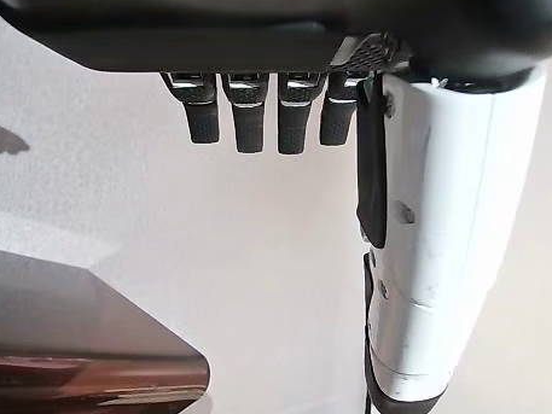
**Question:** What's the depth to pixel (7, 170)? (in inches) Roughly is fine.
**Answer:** 25 in

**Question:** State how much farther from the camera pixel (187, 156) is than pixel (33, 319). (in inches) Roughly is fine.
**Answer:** 21 in

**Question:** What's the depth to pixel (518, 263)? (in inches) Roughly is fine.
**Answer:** 51 in

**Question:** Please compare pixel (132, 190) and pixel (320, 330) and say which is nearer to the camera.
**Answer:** pixel (132, 190)

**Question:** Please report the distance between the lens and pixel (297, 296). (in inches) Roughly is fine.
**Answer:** 51 in

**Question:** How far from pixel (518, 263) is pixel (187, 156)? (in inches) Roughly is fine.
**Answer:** 44 in

